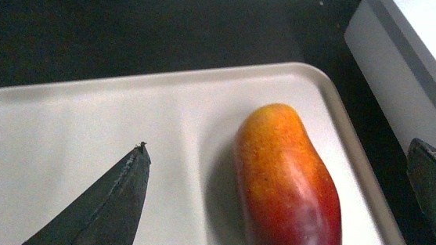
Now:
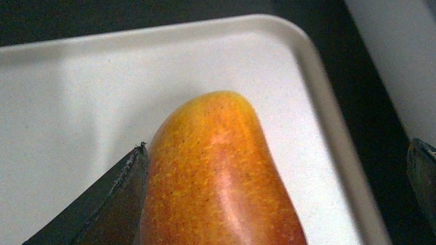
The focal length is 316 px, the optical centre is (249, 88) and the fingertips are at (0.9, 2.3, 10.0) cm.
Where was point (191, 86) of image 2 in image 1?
[252, 105]
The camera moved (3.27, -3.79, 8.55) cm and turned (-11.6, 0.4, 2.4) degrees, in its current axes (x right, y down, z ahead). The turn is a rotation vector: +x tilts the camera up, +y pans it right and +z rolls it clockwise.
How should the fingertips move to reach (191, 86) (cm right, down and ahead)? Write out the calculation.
In image 1: (252, 105)
Lens distortion: small
Without the rotation = (252, 105) rotated by (11.6, -0.4, -2.4) degrees = (249, 41)
Disparity in x = 249 - 191 = 58 px
Pixels from centre = 249 - 249 = 0 px
Depth = (focal length * move right - pixels from centre * move ahead) / disparity = (316 * 3.27 - 0 * 8.55) / 58 = (1033.32 - 0) / 58 = 1033.32 / 58 = 17.8 cm
Right of the camera = (x - centre x) * depth / focal length = (191 - 249) * 17.8 / 316 = -3.3 cm
Down from the camera = (y - centre y) * depth / focal length = (86 - 88) * 17.8 / 316 = -0.1 cm
From the fingertips = (right, down, depth) - fingertips = (-3.3, -0.1, 17.8) - (0.9, 2.3, 10.0) = (-4.2, -2.4, 7.8) cm
Would closing now pinch that exact spot? no
